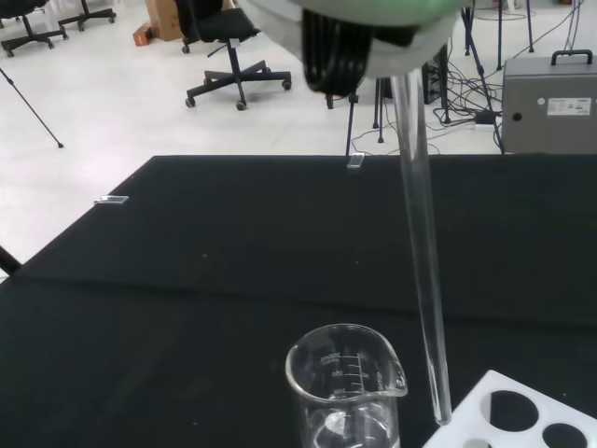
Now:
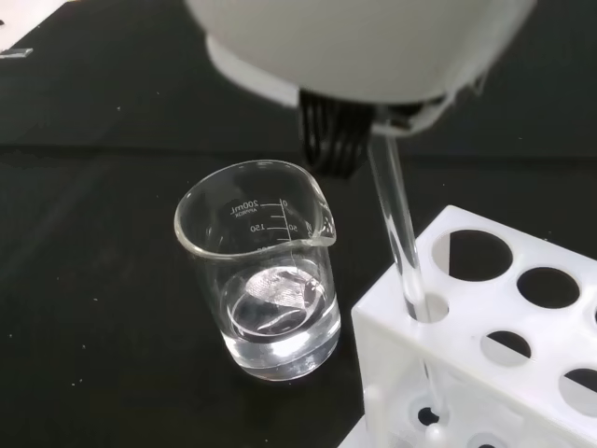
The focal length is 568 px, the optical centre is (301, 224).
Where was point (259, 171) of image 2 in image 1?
[348, 331]
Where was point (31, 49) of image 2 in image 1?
[127, 197]
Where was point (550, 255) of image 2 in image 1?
[565, 413]
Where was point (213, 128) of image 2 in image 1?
[284, 277]
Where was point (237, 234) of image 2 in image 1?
[322, 378]
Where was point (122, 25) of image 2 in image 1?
[203, 181]
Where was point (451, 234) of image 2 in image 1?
[492, 394]
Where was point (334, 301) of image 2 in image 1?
[398, 440]
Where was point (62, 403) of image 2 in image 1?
out of view
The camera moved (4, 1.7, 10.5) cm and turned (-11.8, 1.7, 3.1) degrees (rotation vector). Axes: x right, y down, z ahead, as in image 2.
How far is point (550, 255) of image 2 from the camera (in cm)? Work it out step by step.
Match in image 1: (565, 413)
Lens distortion: small
Corrected for the turn = (565, 413) rotated by (11.8, -1.7, -3.1) degrees = (540, 275)
Shift in y = 275 - 255 = 20 px
Pixels from centre = 275 - 224 = 51 px
Depth = (focal length * move down - pixels from centre * move ahead) / shift = (568 * 1.7 - 51 * 10.5) / 20 = (965.6 - 535.5) / 20 = 430.1 / 20 = 21.5 cm
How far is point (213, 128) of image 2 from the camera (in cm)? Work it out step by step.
Match in image 1: (284, 277)
Lens distortion: small
Corrected for the turn = (284, 277) rotated by (11.8, -1.7, -3.1) degrees = (267, 161)
Shift in x = 267 - 213 = 54 px
Pixels from centre = 267 - 301 = -34 px
Depth = (focal length * move right - pixels from centre * move ahead) / shift = (568 * 4 - (-34) * 10.5) / 54 = (2272 - (-357)) / 54 = 2629 / 54 = 48.7 cm
